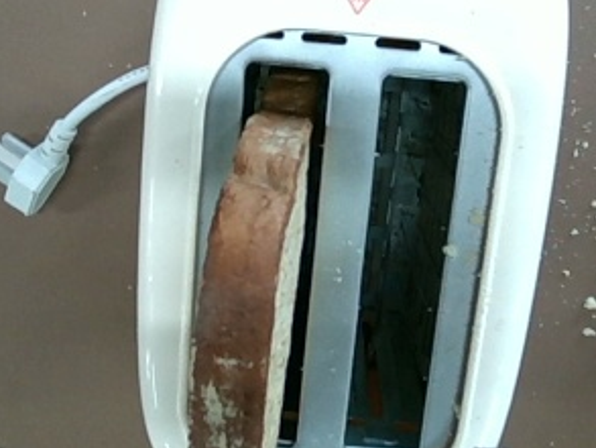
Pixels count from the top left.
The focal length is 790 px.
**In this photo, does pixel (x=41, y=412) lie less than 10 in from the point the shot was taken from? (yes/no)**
No

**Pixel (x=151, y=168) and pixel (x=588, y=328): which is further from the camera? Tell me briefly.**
I think pixel (x=588, y=328).

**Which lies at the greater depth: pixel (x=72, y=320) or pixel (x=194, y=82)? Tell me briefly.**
Pixel (x=72, y=320) is further.

